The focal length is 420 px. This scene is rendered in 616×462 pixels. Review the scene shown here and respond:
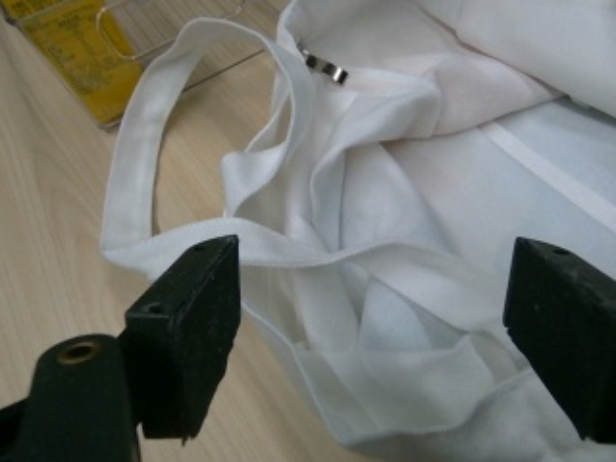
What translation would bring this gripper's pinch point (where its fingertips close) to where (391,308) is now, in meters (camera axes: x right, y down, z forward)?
(0.018, 0.022, 0.052)

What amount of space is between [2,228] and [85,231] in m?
0.052

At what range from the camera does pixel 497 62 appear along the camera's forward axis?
0.234m

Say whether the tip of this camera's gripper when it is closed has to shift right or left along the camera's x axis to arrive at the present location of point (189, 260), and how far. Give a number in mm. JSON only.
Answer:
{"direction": "left", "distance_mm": 40}

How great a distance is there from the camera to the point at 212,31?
0.230 m

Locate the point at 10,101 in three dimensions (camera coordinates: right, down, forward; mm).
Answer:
(-210, -92, 306)

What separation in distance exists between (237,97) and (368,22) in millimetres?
94

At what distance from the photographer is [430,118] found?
8.30 inches

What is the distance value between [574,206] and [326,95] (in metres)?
0.142

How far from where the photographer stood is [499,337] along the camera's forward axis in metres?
0.127

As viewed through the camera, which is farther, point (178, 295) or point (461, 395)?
point (461, 395)

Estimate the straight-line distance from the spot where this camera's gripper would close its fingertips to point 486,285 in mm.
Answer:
58

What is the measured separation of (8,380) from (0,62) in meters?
0.258

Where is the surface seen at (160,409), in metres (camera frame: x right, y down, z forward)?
(-0.025, 0.030, 0.071)

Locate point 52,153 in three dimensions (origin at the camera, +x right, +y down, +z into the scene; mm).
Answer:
(-161, -49, 273)

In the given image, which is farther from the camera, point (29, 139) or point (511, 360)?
point (29, 139)

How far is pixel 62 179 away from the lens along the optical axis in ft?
0.850

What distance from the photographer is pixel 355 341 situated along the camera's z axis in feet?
0.540

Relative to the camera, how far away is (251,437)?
0.171m

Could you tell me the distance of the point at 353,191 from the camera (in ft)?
0.694

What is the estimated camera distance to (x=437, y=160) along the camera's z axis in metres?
0.223

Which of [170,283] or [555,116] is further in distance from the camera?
[555,116]

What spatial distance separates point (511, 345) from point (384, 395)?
0.145ft

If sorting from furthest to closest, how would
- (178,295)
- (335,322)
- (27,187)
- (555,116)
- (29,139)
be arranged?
(29,139)
(27,187)
(555,116)
(335,322)
(178,295)

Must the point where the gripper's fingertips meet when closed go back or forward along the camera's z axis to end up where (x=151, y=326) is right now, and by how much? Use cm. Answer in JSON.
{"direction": "back", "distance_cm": 4.4}

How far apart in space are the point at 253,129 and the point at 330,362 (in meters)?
0.158

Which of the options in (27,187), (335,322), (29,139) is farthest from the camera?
(29,139)
